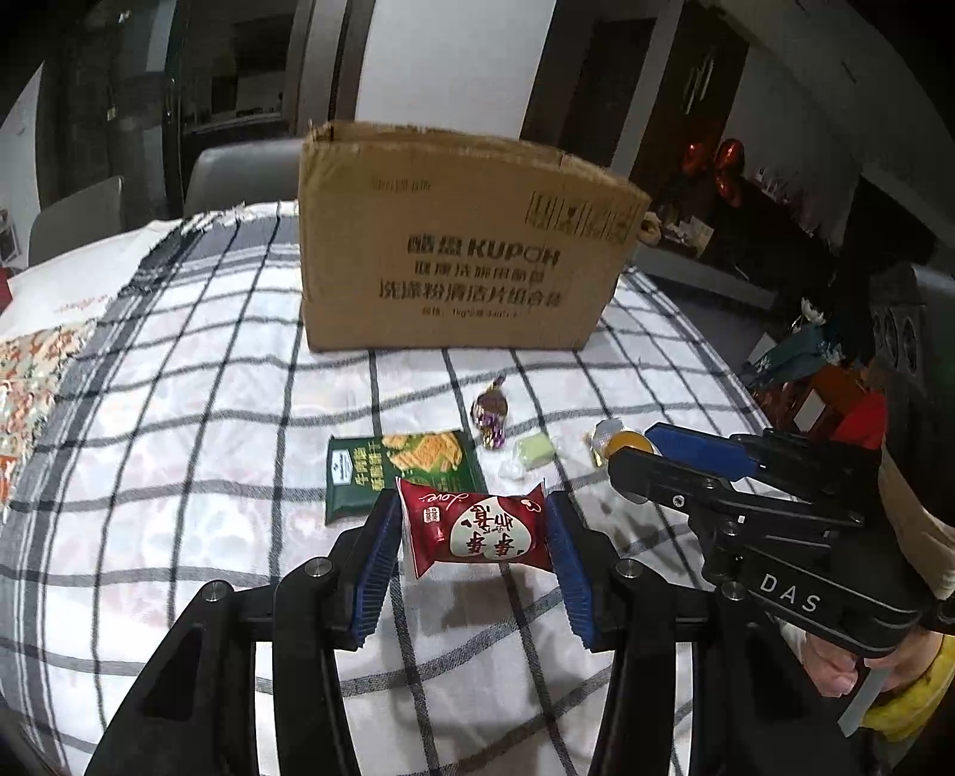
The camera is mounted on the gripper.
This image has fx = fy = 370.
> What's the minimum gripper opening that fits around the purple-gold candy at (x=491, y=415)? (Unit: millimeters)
Best guess: 24 millimeters.
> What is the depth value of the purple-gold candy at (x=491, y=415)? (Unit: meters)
Roughly 0.23 meters.
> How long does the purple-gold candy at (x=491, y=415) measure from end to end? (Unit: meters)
Around 0.04 meters, longest side.
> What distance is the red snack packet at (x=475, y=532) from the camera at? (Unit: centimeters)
About 11 centimeters from the camera.
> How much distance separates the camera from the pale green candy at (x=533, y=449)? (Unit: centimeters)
The camera is 22 centimeters from the pale green candy at (x=533, y=449).
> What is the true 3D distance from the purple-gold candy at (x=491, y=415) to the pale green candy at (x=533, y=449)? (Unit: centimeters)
That's roughly 3 centimeters.
